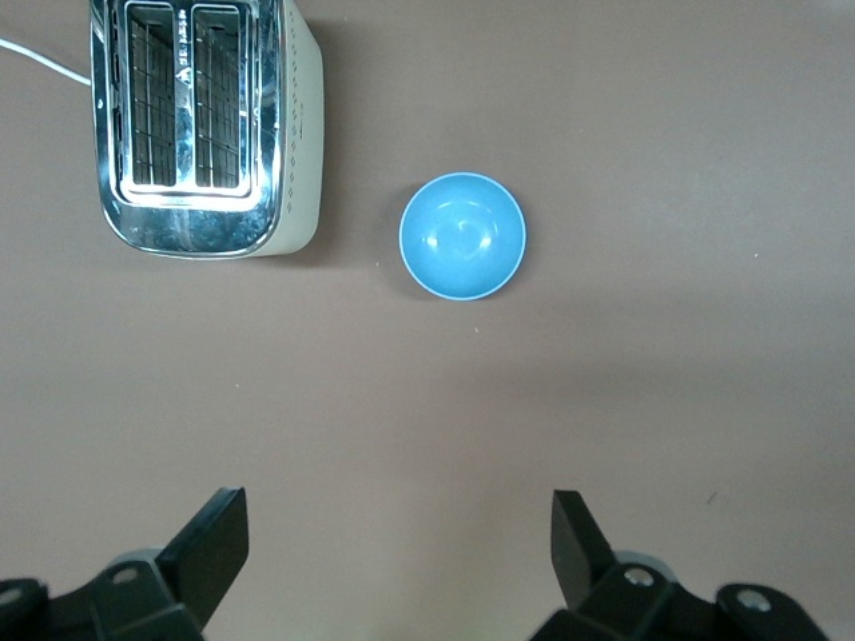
breadth of the blue bowl located at (461, 239): 5.4in
